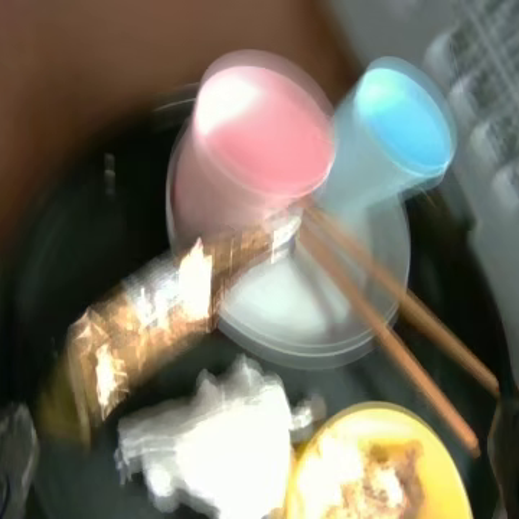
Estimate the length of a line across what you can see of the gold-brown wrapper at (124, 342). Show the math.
Actual span: about 14.4 cm
Edge pixels: (39, 421), (248, 229)
Apparent span = sqrt((248 - 39)^2 + (421 - 229)^2) = 284 px
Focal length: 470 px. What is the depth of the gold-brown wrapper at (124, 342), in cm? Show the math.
Distance from the camera = focal length * actual span / apparent span = 470 * 14.4 / 284 = 23.8 cm
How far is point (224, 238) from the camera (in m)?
0.262
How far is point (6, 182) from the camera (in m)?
0.263
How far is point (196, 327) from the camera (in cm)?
26.2
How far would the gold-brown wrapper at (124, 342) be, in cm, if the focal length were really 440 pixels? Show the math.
Distance from the camera = focal length * actual span / apparent span = 440 * 14.4 / 284 = 22.3 cm
